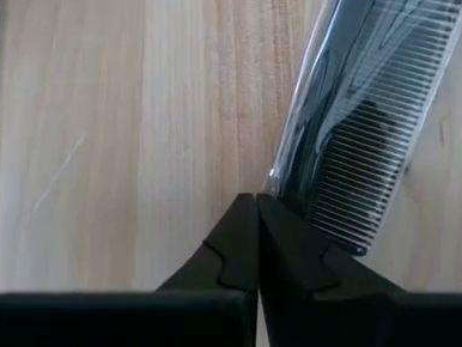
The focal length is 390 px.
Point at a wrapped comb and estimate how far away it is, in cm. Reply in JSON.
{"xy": [384, 89], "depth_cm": 9.7}
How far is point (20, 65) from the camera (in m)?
0.110
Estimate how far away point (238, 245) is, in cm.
7.5
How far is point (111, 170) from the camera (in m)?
0.108
